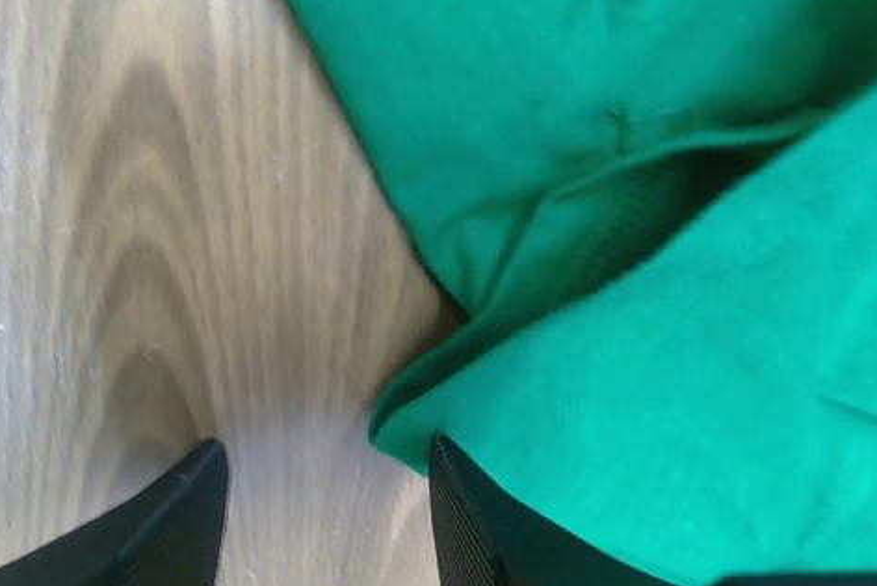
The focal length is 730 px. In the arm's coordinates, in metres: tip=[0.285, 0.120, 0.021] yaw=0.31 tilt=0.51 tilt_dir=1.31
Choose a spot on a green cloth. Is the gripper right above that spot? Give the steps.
Green cloth: at (647, 125)
Where the gripper would land: (312, 432)
Error right in the picture ≈ 0.063 m
Error up in the picture ≈ 0.062 m
Picture right, in the arm's axes = (cos(yaw), sin(yaw)) = (cos(0.31), sin(0.31)) = (0.952, 0.305)
Picture up, in the arm's axes = (-sin(yaw), cos(yaw)) = (-0.305, 0.952)
Move = error right × picture right + error up × picture up = 0.063 × (0.952, 0.305) + 0.062 × (-0.305, 0.952) = (0.041, 0.078) m
Goal = tip + move = (0.285, 0.120) + (0.041, 0.078) = (0.326, 0.198) m
Length of the move = √(0.041² + 0.078²) = 0.088 m
Lined up (within 0.02 m)? 0.088 ≥ 0.02, so no
